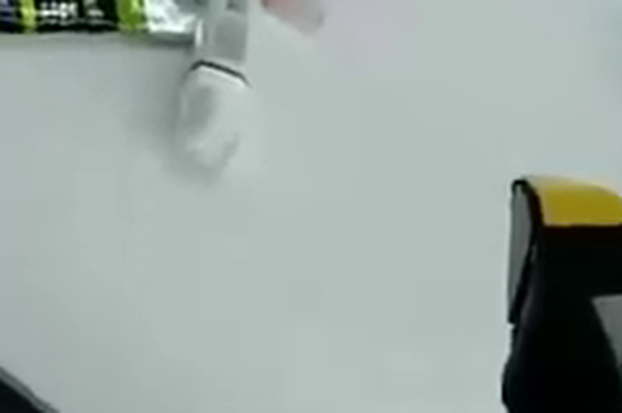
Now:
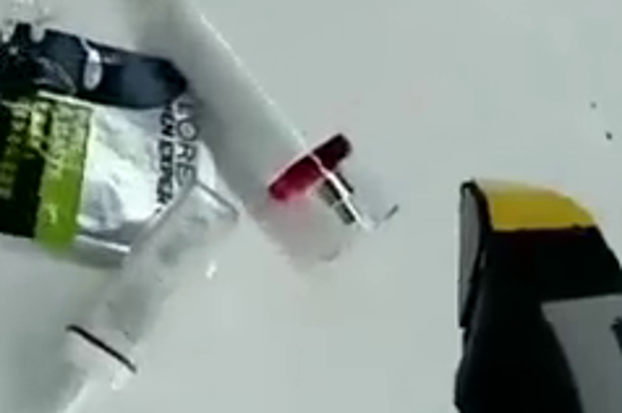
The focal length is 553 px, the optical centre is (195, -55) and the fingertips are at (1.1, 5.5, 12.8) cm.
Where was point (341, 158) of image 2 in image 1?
out of view
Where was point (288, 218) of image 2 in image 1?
[281, 3]
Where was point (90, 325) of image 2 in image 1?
[206, 55]
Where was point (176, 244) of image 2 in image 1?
[234, 1]
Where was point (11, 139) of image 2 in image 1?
out of view
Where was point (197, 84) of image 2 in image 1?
out of view
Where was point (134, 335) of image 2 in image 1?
[239, 58]
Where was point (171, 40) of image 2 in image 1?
out of view
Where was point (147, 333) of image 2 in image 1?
[245, 56]
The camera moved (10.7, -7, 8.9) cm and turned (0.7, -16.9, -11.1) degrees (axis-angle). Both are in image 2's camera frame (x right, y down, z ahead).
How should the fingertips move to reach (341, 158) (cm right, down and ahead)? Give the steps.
Same point in image 1: out of view, so can't triangulate
Depth ≈ 23.8 cm
Right of the camera ≈ 6.8 cm
Down from the camera ≈ 9.9 cm
From the fingertips = (right, down, depth) − fingertips = (6.8, 9.9, 23.8) − (1.1, 5.5, 12.8) = (5.7, 4.4, 11.0) cm
Between the fingers? no
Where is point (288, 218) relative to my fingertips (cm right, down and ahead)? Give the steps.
Same point in image 1: (281, 3)
Lens distortion: too large to triangulate
Depth ≈ 24.6 cm
Right of the camera ≈ 4.6 cm
Down from the camera ≈ 13.5 cm
From the fingertips = (right, down, depth) − fingertips = (4.6, 13.5, 24.6) − (1.1, 5.5, 12.8) = (3.5, 8.0, 11.8) cm
Between the fingers? no
